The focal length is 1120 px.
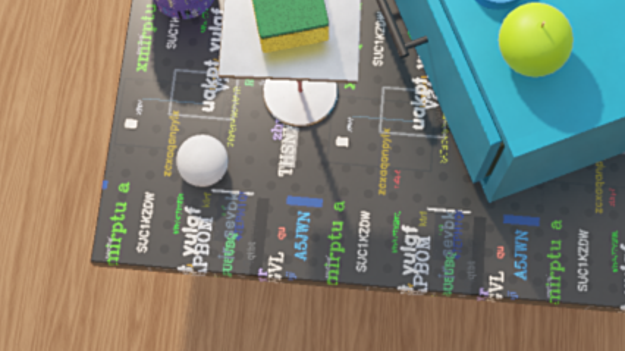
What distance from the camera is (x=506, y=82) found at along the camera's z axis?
3.650 feet

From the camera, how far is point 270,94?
4.247 ft

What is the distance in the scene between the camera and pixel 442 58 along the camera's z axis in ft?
3.885

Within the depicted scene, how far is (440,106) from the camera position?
127.6 cm

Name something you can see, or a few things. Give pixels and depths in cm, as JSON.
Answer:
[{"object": "ball", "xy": [201, 160], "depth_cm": 122.5}]

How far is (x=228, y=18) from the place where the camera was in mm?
1014
